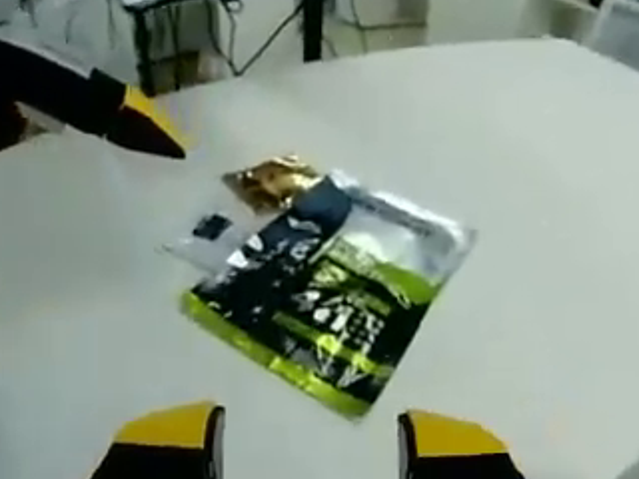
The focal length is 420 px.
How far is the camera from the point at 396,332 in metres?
0.216

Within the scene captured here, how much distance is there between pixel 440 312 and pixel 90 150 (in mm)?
341

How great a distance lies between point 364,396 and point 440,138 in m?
0.273

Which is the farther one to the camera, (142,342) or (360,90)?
(360,90)

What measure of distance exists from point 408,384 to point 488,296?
0.080 meters

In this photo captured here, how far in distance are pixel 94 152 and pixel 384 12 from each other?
358.3 centimetres

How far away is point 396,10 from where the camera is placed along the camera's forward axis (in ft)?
10.743

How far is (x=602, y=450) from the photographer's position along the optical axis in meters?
0.154

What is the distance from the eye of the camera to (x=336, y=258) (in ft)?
0.838

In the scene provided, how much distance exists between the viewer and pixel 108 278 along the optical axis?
240 mm

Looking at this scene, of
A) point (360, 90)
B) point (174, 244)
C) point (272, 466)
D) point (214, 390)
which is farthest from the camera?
point (360, 90)

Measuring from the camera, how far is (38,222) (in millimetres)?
278

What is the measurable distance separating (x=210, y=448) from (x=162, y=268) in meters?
0.179

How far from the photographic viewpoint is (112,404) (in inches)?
6.99

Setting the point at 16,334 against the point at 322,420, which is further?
the point at 16,334

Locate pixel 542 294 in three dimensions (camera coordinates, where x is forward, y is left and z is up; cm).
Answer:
(23.6, -13.8, -3.6)

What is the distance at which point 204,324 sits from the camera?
21.8 centimetres

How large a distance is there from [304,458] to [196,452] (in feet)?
0.315

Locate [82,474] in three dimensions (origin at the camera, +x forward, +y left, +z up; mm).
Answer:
(148, 106, -108)

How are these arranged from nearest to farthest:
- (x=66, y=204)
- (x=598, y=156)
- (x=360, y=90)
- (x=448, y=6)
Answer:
1. (x=66, y=204)
2. (x=598, y=156)
3. (x=360, y=90)
4. (x=448, y=6)

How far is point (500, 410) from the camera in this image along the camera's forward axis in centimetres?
17.8

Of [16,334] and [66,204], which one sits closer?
[16,334]

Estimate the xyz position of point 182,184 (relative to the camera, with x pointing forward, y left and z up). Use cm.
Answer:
(31.6, 10.7, 4.2)
